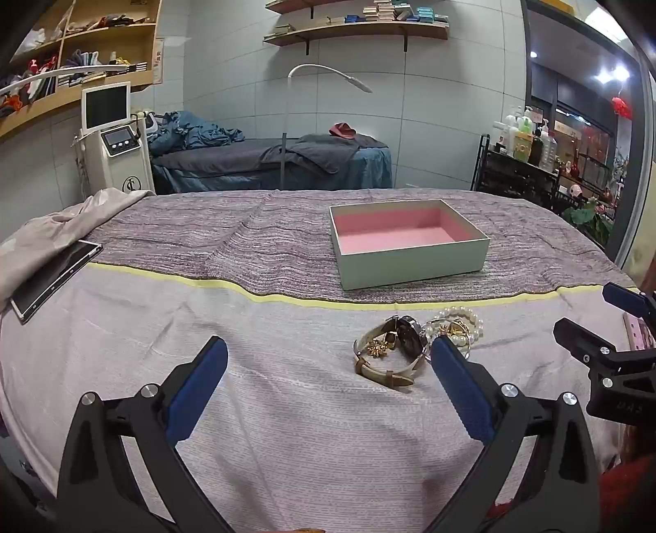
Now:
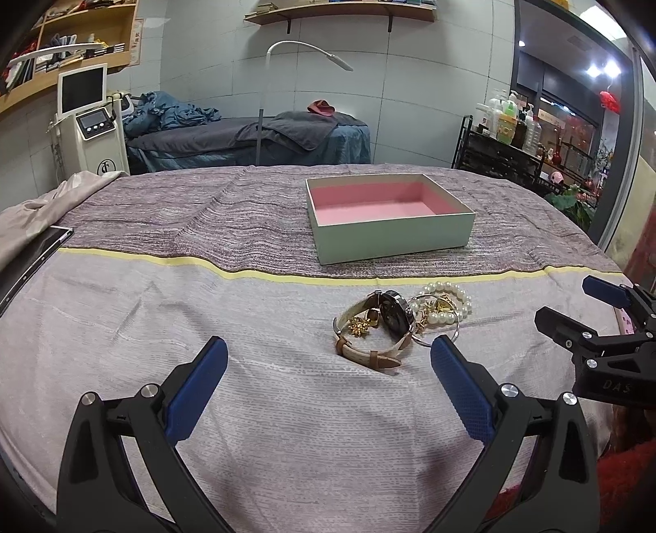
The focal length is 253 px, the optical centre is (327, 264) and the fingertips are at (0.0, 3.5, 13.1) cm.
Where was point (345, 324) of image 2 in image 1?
[364, 346]
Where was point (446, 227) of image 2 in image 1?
[462, 253]
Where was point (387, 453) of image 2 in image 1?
[397, 463]
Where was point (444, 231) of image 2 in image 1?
[460, 257]
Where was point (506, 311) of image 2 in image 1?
[516, 333]
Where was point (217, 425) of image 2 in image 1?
[245, 434]
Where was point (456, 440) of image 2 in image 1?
[461, 453]
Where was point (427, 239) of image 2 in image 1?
[444, 265]
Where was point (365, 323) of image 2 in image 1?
[383, 345]
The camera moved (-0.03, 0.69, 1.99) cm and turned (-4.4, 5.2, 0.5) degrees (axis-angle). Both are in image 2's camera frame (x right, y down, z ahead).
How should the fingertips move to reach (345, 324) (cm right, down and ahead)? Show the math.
In image 1: (364, 346)
Lens distortion: small
With the camera's turn undone = (364, 346) rotated by (4.4, -5.2, -0.5) degrees = (341, 324)
Disparity in x = 341 - 345 = -4 px, too small to triangulate
Depth by eye ≈ 20.7 cm
Right of the camera = (x - centre x) * depth / focal length = (345 - 327) * 20.7 / 253 = 1.5 cm
Down from the camera = (y - centre y) * depth / focal length = (324 - 264) * 20.7 / 253 = 4.9 cm
Offset = (right, down, depth) - fingertips = (1.5, 4.9, 20.7) - (0.0, 3.5, 13.1) = (1.5, 1.4, 7.6) cm
Would closing now pinch that exact spot? no
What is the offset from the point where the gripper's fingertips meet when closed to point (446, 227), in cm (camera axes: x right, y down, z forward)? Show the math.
In image 1: (462, 253)
Lens distortion: too large to triangulate
Depth by eye ≈ 27.1 cm
Right of the camera ≈ 14.1 cm
Down from the camera ≈ -4.4 cm
Offset = (right, down, depth) - fingertips = (14.1, -4.4, 27.1) - (0.0, 3.5, 13.1) = (14.1, -7.9, 14.0) cm
Would closing now pinch that exact spot? no
